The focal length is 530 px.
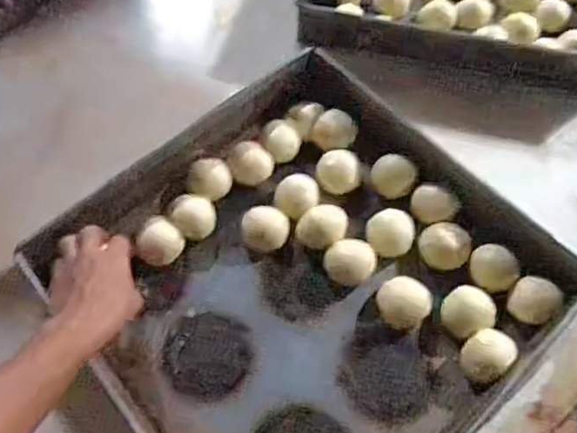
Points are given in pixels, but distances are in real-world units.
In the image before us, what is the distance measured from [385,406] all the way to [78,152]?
0.568 metres

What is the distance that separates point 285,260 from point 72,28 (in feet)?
1.537

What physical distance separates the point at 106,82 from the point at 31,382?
0.541 metres

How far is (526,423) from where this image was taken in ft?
1.658

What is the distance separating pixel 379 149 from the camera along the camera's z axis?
620mm

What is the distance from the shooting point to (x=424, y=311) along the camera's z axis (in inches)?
21.29

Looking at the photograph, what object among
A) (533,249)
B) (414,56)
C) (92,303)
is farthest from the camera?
(414,56)

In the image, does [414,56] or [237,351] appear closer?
[237,351]

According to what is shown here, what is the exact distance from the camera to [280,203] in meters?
0.585

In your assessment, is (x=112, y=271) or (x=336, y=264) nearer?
(x=112, y=271)

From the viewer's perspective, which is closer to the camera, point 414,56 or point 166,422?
point 166,422

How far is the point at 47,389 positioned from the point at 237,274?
23.2 centimetres

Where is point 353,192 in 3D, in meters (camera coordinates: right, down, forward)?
(0.077, -0.028, 0.622)

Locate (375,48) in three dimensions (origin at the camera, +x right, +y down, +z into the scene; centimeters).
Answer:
(12.0, -23.3, 72.7)

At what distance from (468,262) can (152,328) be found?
0.336 m

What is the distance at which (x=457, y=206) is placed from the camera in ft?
1.894

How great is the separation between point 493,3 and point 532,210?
1.046 ft

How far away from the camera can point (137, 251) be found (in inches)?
21.30

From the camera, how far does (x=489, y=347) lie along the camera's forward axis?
510 millimetres

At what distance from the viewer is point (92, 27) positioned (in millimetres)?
759

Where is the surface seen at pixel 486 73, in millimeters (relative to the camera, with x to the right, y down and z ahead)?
(269, -195, 718)

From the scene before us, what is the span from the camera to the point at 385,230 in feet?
1.871

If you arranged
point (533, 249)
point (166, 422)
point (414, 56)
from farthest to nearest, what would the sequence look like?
point (414, 56)
point (533, 249)
point (166, 422)
